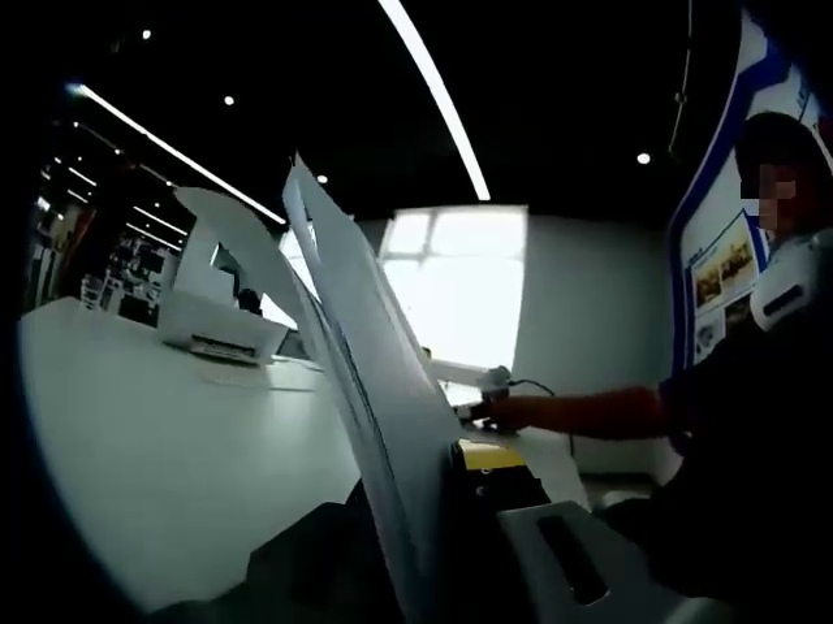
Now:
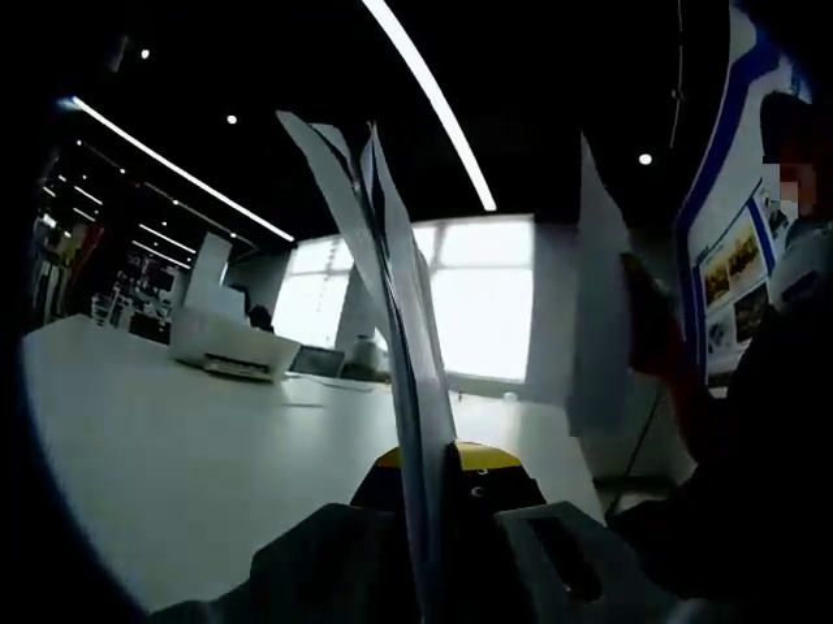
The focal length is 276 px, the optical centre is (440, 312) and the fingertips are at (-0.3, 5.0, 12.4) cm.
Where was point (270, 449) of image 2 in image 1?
[259, 435]
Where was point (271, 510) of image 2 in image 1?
[260, 499]
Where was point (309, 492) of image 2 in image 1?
[303, 480]
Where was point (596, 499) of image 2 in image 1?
[585, 496]
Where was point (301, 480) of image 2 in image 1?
[294, 468]
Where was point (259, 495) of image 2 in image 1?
[248, 483]
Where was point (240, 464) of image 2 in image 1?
[227, 450]
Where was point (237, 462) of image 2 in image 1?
[224, 447]
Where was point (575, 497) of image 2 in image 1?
[572, 494]
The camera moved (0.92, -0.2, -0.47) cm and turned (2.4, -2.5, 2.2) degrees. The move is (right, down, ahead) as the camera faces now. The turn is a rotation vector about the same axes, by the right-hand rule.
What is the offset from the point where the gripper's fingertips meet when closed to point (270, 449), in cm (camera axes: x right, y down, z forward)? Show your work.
In image 1: (259, 435)
Lens distortion: too large to triangulate
Depth by eye ≈ 24.3 cm
Right of the camera ≈ -19.7 cm
Down from the camera ≈ 15.8 cm
Offset = (right, down, depth) − fingertips = (-19.7, 15.8, 24.3) − (-0.3, 5.0, 12.4) = (-19.4, 10.8, 11.9) cm
Between the fingers? no
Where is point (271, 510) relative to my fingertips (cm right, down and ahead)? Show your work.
In image 1: (260, 499)
Lens distortion: too large to triangulate
Depth by eye ≈ 13.1 cm
Right of the camera ≈ -12.3 cm
Down from the camera ≈ 14.4 cm
Offset = (right, down, depth) − fingertips = (-12.3, 14.4, 13.1) − (-0.3, 5.0, 12.4) = (-12.0, 9.4, 0.7) cm
Between the fingers? no
